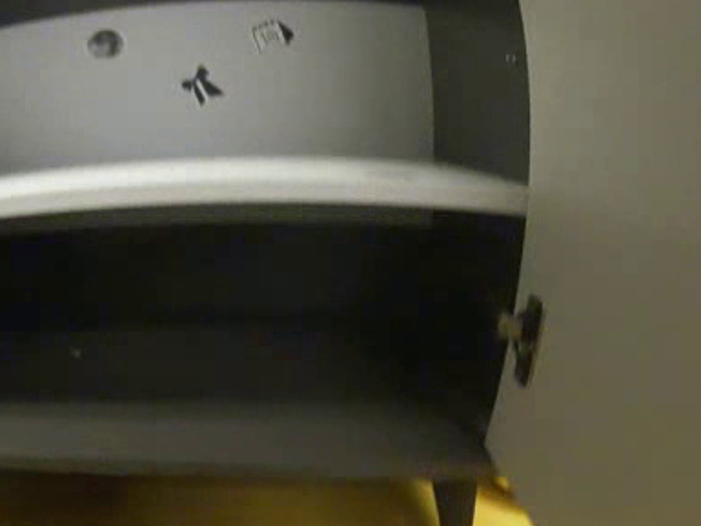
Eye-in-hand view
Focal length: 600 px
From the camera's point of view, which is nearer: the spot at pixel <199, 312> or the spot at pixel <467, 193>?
spot at pixel <467, 193>

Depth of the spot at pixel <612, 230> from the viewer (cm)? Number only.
29.1

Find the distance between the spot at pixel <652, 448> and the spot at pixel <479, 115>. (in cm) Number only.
35.2

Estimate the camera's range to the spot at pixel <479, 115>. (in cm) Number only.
50.1

